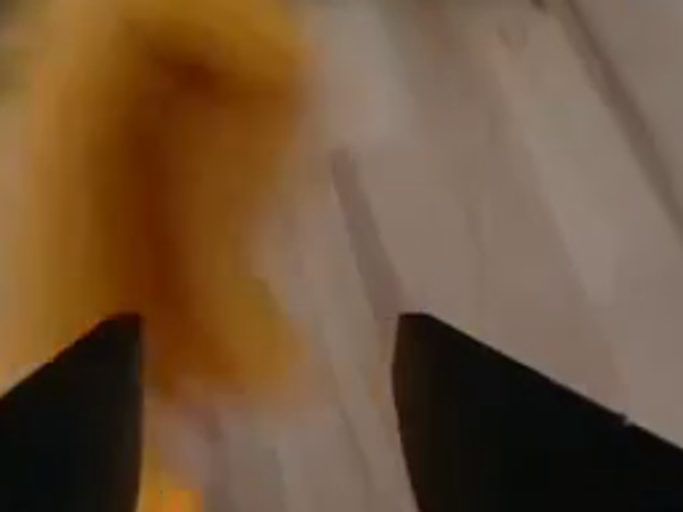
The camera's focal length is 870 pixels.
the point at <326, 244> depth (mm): 416
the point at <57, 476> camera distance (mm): 64
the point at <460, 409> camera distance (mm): 91
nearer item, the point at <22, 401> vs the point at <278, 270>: point at <22, 401>
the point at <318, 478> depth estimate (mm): 374
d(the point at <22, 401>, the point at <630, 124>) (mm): 388
